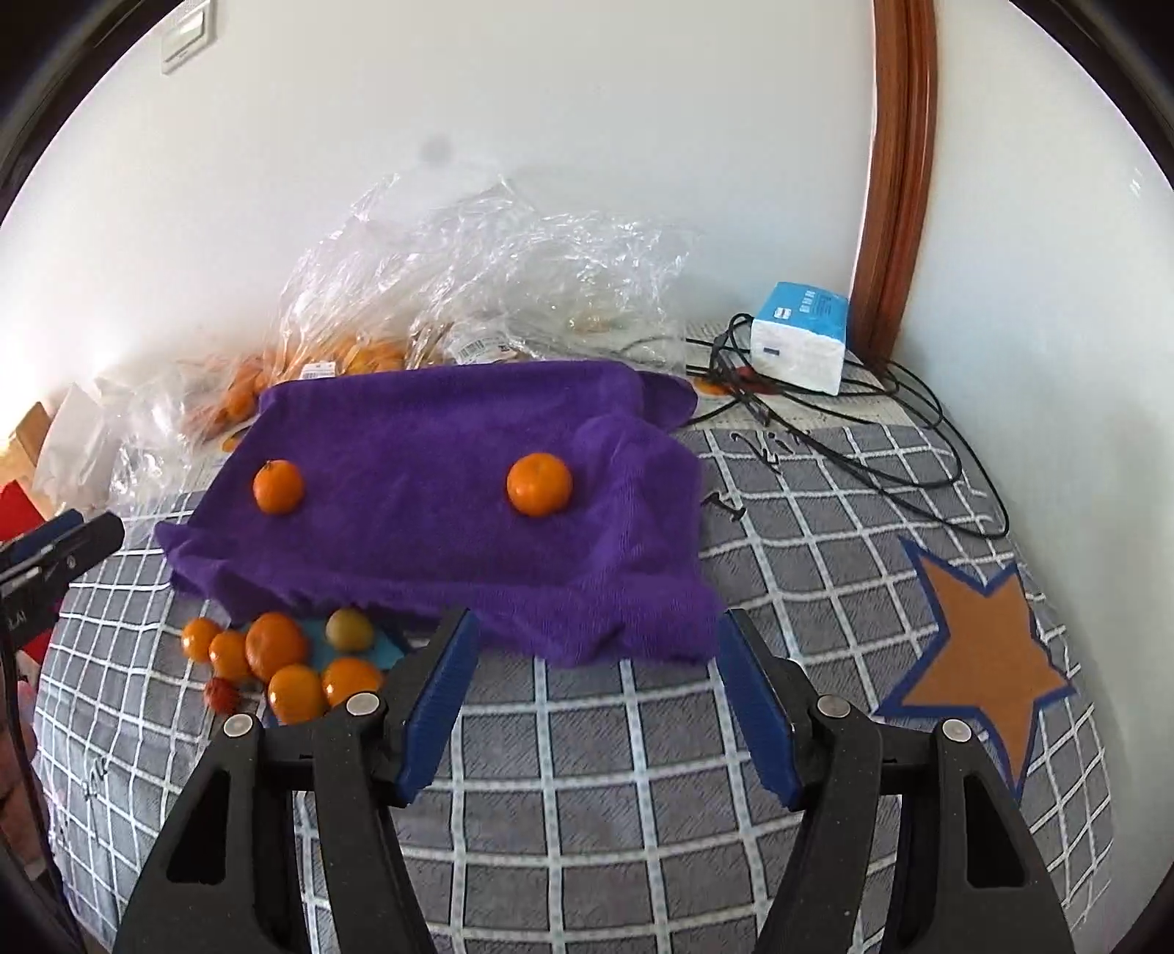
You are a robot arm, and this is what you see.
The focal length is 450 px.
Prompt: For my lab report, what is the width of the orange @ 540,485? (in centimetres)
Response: 4.0 centimetres

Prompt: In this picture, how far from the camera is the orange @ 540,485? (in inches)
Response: 10.3 inches

